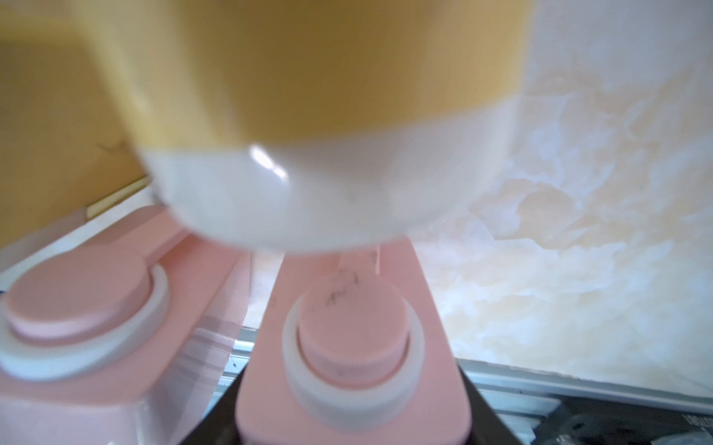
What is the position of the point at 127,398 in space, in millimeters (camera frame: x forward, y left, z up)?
(61, 54, -43)

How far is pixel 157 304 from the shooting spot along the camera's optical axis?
0.238ft

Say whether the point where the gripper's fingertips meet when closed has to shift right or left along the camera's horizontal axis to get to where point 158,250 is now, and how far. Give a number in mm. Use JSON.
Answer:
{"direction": "left", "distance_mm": 64}

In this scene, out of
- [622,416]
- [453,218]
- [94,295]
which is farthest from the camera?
[622,416]

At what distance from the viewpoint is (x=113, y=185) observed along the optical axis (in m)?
0.090

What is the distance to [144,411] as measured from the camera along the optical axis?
0.064 meters

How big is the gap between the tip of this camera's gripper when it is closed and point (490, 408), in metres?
0.051

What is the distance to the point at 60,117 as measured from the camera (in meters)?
0.064

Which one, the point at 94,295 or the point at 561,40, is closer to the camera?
the point at 94,295

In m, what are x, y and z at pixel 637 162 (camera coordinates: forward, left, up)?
(0.101, -0.118, 0.019)

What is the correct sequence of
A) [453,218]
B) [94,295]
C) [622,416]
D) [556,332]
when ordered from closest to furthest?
[94,295] < [453,218] < [556,332] < [622,416]

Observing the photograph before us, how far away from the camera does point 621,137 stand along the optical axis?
0.097m

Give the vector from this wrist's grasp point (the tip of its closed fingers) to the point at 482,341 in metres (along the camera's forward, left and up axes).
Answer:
(0.063, -0.085, -0.025)

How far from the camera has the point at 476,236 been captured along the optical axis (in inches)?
4.78

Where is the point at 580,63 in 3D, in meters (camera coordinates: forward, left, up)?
(0.087, -0.081, 0.049)

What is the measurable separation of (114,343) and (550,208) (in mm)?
162

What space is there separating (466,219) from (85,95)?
0.464 feet

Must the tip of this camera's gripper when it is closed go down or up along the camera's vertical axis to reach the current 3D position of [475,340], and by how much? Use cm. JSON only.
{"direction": "down", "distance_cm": 2.5}

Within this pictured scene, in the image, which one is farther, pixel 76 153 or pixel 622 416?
pixel 622 416

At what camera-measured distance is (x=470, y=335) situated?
0.512 feet

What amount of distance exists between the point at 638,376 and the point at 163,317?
0.274 meters

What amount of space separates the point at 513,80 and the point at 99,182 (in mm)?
148

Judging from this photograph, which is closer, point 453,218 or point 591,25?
point 591,25

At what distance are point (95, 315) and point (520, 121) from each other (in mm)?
146

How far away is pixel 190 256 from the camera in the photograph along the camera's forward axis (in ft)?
0.322

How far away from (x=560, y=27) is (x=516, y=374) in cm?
19.2

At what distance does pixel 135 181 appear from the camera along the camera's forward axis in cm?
10.2
